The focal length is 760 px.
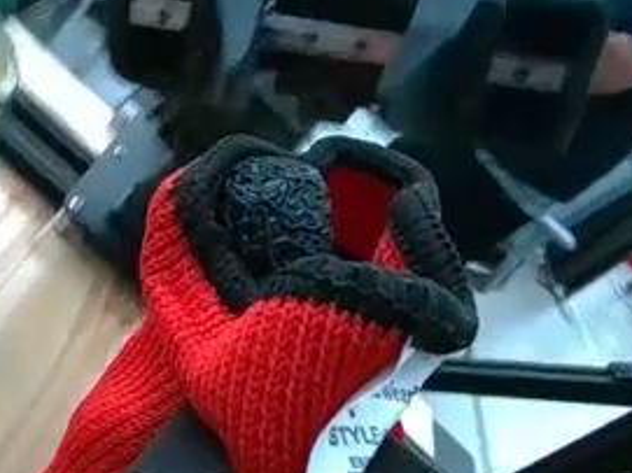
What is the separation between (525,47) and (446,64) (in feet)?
0.146

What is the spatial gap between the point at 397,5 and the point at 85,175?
1.035 ft

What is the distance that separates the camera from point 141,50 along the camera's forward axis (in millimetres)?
339

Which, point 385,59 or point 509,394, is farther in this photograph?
point 509,394

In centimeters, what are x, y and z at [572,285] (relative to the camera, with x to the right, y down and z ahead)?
(173.1, 35.1, 556.0)

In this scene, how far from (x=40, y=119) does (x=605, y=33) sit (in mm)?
411

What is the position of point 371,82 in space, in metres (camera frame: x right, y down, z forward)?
(0.021, -0.063, 0.328)

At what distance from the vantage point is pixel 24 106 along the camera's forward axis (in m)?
0.565

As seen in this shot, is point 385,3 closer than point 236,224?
No

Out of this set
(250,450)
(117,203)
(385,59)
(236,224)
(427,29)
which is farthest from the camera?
(117,203)

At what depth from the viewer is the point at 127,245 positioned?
1.777ft

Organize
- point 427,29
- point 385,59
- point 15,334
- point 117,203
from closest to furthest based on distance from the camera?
point 427,29 → point 385,59 → point 15,334 → point 117,203

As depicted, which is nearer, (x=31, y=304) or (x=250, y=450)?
(x=250, y=450)

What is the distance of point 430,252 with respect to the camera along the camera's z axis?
0.332 ft

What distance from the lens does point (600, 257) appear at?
535.6 cm

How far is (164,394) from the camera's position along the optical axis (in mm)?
96

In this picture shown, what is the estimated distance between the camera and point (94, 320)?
48.9 centimetres

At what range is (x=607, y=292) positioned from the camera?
18.102ft

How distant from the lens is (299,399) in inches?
3.03

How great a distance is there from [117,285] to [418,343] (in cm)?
47.9

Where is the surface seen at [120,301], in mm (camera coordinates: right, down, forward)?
(-140, 46, 527)
